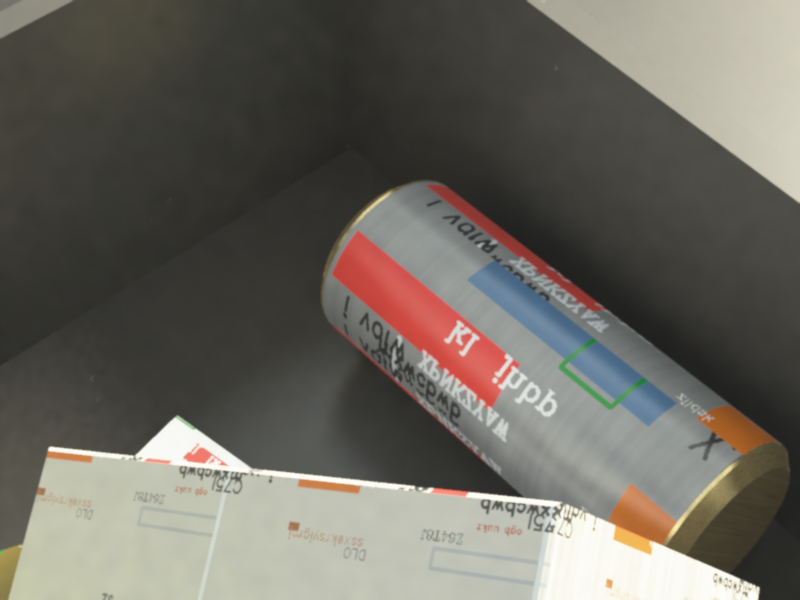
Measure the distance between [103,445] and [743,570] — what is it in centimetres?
18.8

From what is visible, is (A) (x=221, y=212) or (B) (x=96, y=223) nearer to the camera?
(B) (x=96, y=223)

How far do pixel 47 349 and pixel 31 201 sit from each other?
59 mm

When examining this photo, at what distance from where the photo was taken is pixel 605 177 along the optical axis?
0.386 m

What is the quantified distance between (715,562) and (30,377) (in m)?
0.212

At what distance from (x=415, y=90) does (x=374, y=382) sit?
90mm

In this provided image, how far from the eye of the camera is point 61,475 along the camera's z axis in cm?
28.3

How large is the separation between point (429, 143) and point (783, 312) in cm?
13.9

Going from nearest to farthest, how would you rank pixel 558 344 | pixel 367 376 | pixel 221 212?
1. pixel 558 344
2. pixel 367 376
3. pixel 221 212

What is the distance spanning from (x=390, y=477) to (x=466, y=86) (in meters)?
0.115

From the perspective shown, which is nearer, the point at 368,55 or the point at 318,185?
the point at 368,55

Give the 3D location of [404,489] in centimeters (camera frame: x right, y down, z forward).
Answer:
(0.1, 3.1, 23.3)

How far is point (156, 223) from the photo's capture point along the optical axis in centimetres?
45.3

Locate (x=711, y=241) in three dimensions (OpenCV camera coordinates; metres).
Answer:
(0.078, -0.015, 0.365)

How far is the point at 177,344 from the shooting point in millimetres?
450

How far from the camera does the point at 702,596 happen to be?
0.833ft

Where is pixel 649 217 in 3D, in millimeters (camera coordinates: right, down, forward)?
(66, -22, 380)

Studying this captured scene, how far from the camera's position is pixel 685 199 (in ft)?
1.193

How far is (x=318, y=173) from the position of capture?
1.615 feet

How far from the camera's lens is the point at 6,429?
431 mm

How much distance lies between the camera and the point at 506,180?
42.8 centimetres

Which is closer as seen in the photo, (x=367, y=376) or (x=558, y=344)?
(x=558, y=344)

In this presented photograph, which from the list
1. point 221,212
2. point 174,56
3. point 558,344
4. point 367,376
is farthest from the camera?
point 221,212
